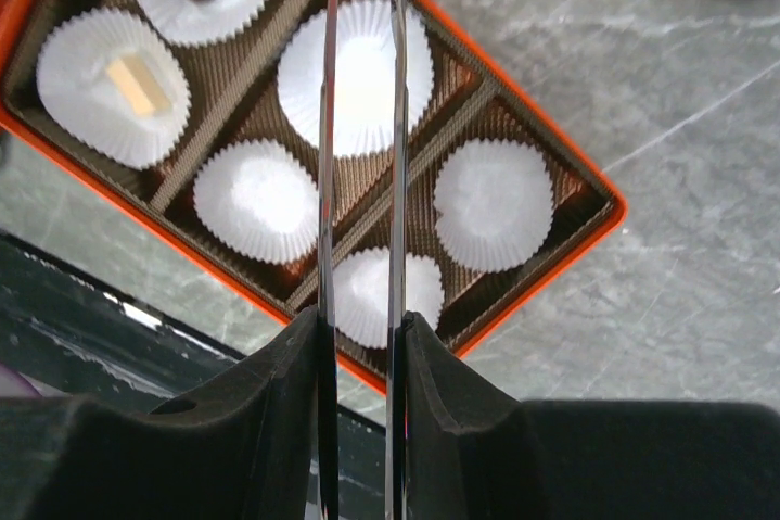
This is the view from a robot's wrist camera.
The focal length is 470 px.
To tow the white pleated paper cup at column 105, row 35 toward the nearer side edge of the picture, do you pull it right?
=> no
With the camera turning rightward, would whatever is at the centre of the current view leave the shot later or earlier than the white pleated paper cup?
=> later
